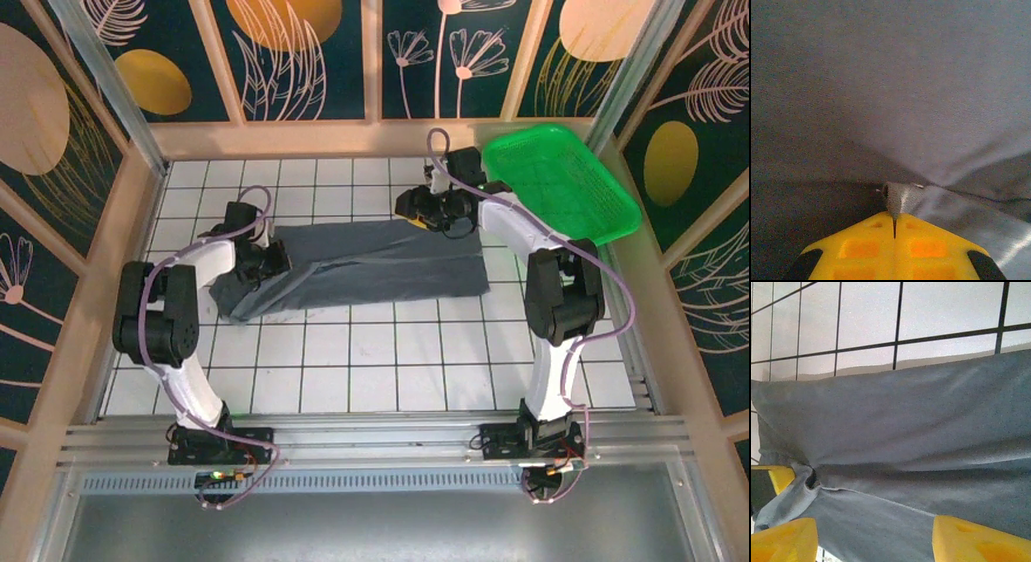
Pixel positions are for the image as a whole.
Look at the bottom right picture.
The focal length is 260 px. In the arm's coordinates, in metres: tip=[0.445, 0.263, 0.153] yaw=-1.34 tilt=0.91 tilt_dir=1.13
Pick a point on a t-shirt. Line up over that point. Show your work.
T-shirt: at (935, 426)
Spot straight below the gripper: (1004, 487)
Gap right in the image: about -0.054 m
Gap up in the image: about 0.049 m
Image right, in the arm's axes = (cos(yaw), sin(yaw)) = (cos(-1.34), sin(-1.34)) = (0.229, -0.973)
Image up, in the arm's axes = (-sin(yaw), cos(yaw)) = (0.973, 0.229)
Move = gap right * image right + gap up * image up = -0.054 * (0.229, -0.973) + 0.049 * (0.973, 0.229) = (0.035, 0.064) m
Goal = tip + move = (0.445, 0.263) + (0.035, 0.064) = (0.480, 0.327) m
Distance to move = sqrt(0.035^2 + 0.064^2) = 0.073 m
Already lined up (within 0.02 m)? 0.073 >= 0.02, so no
